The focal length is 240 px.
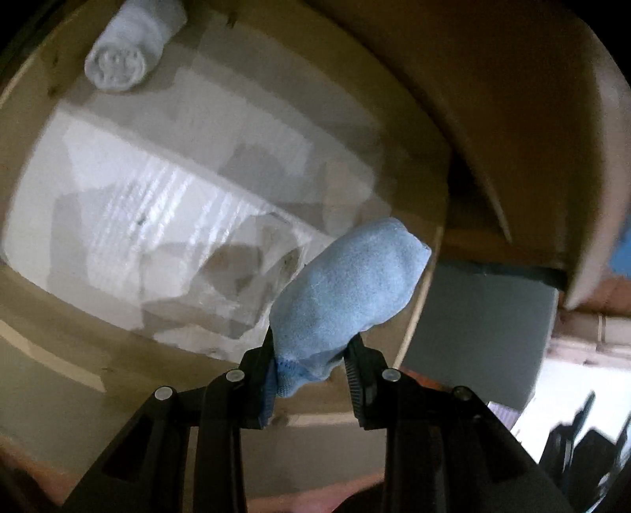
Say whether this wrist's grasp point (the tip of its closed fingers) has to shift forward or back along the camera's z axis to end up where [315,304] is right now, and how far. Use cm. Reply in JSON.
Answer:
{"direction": "back", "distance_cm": 3.5}

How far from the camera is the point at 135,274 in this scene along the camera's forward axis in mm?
108

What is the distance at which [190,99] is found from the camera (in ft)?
0.356

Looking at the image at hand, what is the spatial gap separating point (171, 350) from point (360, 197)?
0.570 feet

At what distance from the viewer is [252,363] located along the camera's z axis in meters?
0.085

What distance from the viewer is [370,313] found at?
0.098 metres

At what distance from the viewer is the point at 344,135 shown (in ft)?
0.567

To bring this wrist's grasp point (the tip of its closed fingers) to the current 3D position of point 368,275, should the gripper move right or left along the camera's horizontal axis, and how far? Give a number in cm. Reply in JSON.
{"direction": "right", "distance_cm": 2.2}

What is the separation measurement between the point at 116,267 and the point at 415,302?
0.257 metres

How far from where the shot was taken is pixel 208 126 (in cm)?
11.9

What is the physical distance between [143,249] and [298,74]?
0.166 m

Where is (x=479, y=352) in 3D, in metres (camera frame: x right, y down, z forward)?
(0.283, 0.144, 0.327)

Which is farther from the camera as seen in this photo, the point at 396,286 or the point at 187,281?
the point at 187,281

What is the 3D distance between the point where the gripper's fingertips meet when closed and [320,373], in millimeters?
32

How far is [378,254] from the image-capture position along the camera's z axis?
9.7cm

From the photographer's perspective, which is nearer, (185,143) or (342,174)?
(185,143)

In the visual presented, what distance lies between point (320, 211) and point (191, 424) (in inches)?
5.85

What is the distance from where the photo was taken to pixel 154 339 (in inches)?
4.54

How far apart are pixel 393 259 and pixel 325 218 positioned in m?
0.084

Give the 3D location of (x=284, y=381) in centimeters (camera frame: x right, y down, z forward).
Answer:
(-1.3, 4.8, 9.6)

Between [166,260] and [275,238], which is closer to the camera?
[166,260]

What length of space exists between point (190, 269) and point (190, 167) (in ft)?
0.193

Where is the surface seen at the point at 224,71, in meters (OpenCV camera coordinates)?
(-0.060, -0.133, 0.115)

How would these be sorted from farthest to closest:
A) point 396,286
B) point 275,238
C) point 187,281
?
point 275,238 > point 187,281 > point 396,286

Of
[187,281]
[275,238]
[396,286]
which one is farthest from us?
[275,238]

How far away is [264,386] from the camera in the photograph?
0.073 meters

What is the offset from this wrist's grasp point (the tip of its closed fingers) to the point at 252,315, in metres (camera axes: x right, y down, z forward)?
(-0.038, -0.005, 0.018)
